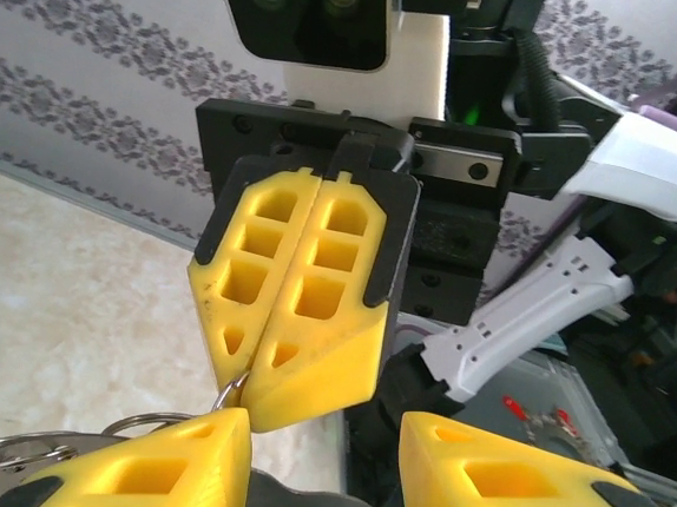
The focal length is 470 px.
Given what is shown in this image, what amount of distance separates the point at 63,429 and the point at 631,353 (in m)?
3.775

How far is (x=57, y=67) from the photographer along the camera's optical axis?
59.8 cm

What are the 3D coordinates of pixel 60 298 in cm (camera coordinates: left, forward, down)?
(30.2, 49.0, 4.9)

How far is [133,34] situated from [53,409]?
0.455 metres

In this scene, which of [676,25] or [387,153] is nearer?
[387,153]

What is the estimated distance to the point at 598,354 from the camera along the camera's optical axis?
3251 mm

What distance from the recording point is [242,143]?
14.9 centimetres

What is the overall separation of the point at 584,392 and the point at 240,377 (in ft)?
3.312

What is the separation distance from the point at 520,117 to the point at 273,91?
46.2cm

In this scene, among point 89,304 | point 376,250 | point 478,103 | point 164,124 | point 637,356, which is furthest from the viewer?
point 637,356

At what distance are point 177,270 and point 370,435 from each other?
325mm

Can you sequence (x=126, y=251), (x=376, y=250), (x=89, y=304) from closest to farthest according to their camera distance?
(x=376, y=250)
(x=89, y=304)
(x=126, y=251)

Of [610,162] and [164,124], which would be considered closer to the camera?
[610,162]

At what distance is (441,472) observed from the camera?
0.067 meters

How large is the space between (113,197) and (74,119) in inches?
4.88

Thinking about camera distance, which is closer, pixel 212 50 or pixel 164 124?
pixel 212 50

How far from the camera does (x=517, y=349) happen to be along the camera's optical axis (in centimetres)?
44.5

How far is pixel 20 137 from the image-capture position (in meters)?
0.646

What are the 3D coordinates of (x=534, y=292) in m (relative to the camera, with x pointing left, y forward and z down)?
(-0.182, 0.436, 0.037)

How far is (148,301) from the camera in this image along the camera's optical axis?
549 millimetres

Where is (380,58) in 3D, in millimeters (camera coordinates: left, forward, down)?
(-11, 123, -51)

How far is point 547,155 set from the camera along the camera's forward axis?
0.737ft

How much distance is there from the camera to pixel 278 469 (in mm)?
469
